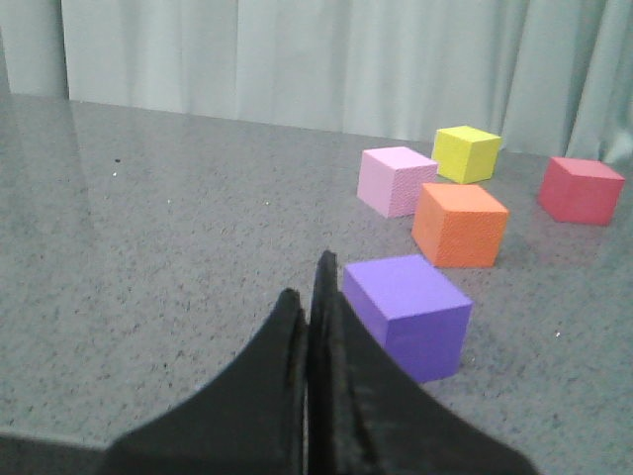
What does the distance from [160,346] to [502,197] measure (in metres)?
0.466

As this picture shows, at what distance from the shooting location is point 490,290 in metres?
0.422

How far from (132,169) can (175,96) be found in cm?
27.9

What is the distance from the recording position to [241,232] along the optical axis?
47.5cm

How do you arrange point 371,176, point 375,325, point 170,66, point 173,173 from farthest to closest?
point 170,66
point 173,173
point 371,176
point 375,325

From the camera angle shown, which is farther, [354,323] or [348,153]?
[348,153]

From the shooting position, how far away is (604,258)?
0.493m

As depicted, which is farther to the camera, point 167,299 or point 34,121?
point 34,121

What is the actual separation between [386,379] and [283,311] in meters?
0.035

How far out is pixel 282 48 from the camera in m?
0.771

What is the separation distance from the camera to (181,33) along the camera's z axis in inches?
30.67

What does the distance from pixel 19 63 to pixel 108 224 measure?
54.6 cm

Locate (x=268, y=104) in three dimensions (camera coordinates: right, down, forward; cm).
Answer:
(-8.2, -18.6, 81.4)

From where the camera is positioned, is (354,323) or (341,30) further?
(341,30)

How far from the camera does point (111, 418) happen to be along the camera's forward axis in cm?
27.1

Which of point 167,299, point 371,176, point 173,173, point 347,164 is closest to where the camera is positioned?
point 167,299

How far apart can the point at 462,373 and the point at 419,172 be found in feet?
0.814

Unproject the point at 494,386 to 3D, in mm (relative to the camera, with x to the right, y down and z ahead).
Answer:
(115, 111, 318)

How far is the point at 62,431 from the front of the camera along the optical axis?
25.9 centimetres

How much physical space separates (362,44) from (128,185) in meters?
0.422

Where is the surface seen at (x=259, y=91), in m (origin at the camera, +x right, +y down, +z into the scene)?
(-0.096, -0.205, 0.805)

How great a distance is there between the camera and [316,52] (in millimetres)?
769

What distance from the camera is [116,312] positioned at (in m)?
0.351
